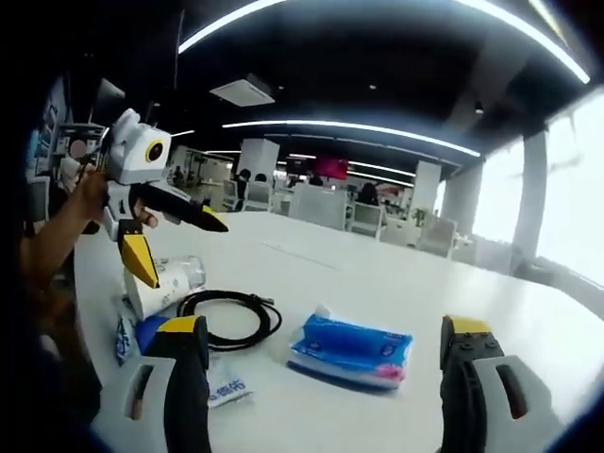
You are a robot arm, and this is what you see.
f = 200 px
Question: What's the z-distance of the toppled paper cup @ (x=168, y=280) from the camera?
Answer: 19.5 centimetres

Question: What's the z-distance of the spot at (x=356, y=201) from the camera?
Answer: 286.2 centimetres

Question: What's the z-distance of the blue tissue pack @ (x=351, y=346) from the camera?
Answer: 20.2 centimetres

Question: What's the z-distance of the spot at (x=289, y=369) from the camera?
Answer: 19.2 centimetres

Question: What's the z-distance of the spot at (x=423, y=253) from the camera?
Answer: 100.3 centimetres

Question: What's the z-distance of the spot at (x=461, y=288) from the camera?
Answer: 54.9 centimetres

